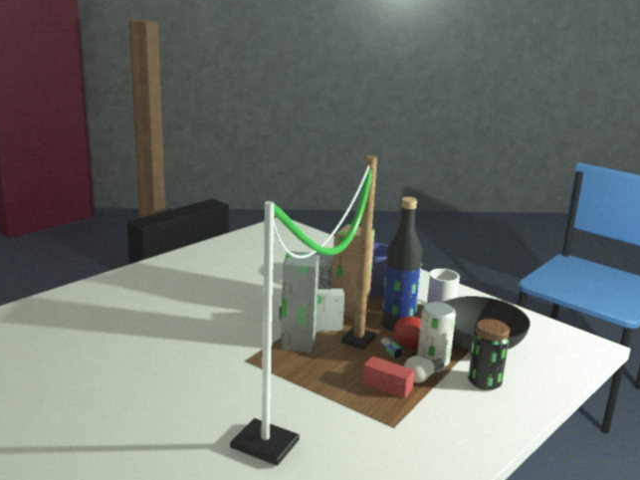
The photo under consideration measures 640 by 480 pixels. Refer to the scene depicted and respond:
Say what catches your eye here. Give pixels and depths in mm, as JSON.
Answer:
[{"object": "jar", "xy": [489, 355], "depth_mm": 1332}, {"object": "box", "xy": [329, 310], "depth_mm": 1529}, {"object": "bottle", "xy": [402, 270], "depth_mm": 1498}, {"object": "can", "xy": [436, 332], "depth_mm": 1391}]

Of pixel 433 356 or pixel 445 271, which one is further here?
pixel 445 271

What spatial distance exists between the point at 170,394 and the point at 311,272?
0.356 meters

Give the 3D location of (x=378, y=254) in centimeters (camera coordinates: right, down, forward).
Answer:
(14.8, 3.7, 175.8)

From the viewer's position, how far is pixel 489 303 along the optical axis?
159.3cm

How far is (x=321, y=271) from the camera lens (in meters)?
1.609

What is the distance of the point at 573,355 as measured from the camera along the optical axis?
1.504 m

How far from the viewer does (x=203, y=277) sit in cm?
177.7

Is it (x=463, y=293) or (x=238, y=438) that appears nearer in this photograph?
(x=238, y=438)

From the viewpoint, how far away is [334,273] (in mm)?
1588

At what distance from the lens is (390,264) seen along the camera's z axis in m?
1.510

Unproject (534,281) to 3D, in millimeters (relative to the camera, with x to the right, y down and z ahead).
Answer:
(809, 155, 2633)

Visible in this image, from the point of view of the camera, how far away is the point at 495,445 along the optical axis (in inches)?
47.81

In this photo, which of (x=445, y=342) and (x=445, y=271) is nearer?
(x=445, y=342)

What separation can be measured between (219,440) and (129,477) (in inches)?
6.32

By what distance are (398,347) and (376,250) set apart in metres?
0.363

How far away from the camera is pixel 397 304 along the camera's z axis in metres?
1.530

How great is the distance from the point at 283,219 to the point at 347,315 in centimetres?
59.7
